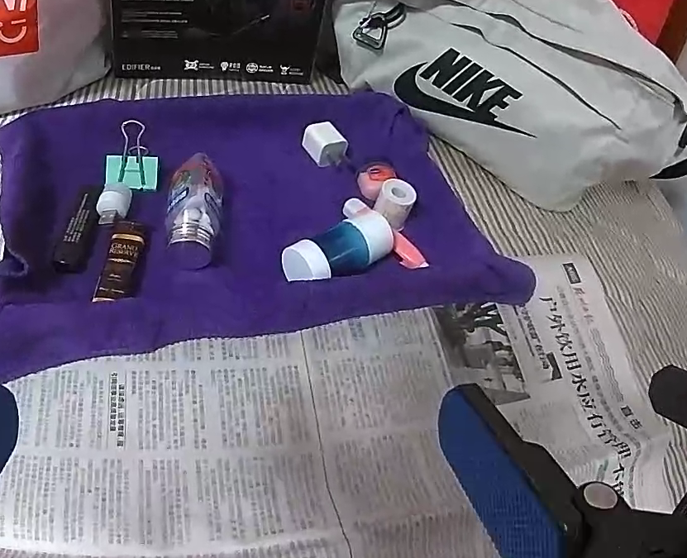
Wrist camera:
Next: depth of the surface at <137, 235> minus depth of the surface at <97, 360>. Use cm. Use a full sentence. The camera's distance to the surface at <137, 235> is greater than its distance to the surface at <97, 360> by 4.7 cm.
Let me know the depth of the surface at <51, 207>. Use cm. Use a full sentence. Along the camera's viewing axis, the surface at <51, 207> is 32.9 cm out.
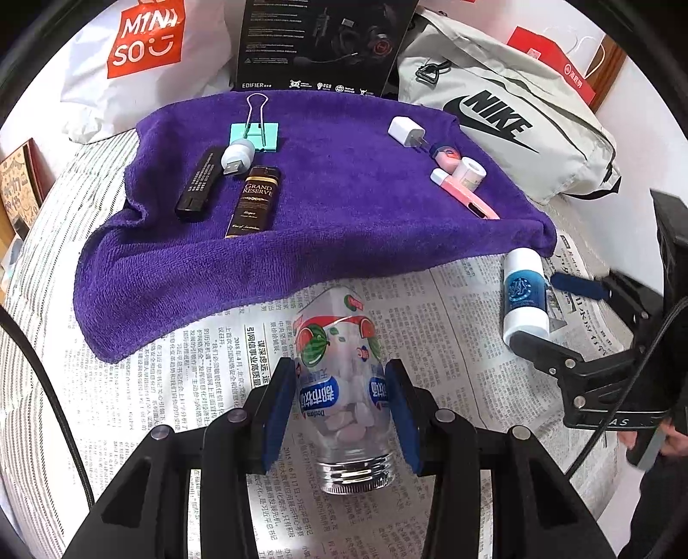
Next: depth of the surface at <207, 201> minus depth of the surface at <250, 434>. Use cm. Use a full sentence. The camera's distance to the surface at <207, 201> is greater than its distance to the surface at <250, 434> by 7.7 cm.
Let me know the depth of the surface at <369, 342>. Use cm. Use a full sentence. Along the camera's viewing axis, the surface at <369, 342> is 9.9 cm out.
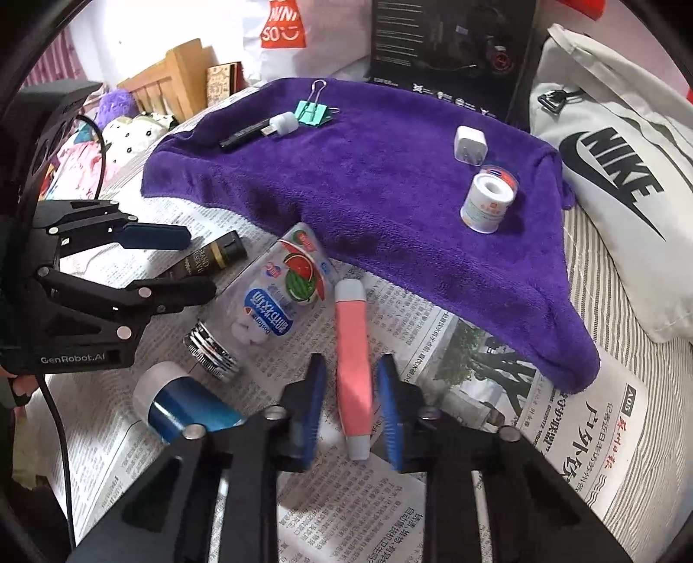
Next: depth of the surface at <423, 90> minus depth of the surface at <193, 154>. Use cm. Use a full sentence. The camera's distance to the surface at <423, 90> is greater than its distance to the surface at <193, 154> by 7.5 cm.
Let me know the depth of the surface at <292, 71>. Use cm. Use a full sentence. Along the camera's viewing axis, the surface at <292, 71> is 28.5 cm out.
